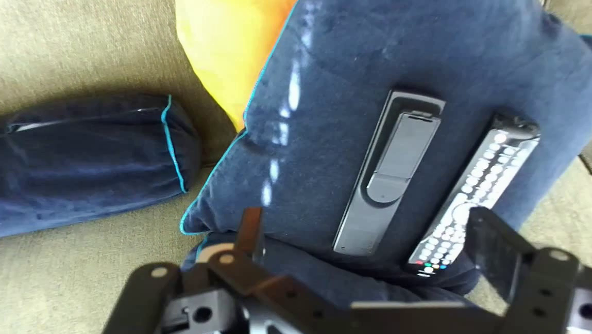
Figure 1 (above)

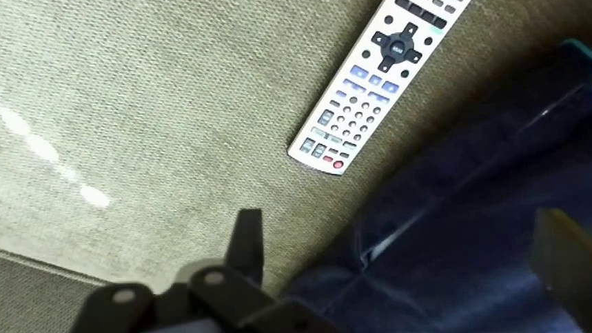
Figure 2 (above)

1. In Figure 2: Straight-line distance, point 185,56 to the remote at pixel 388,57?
0.141 m
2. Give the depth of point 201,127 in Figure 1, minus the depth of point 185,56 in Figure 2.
0.325 m
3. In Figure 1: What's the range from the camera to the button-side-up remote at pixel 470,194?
0.377 m
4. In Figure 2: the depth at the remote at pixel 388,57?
0.345 m
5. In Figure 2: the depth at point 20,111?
0.374 m
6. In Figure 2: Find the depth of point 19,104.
0.371 m
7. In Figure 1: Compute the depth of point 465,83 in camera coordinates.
0.340 m
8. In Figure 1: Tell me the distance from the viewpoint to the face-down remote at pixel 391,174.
0.359 m
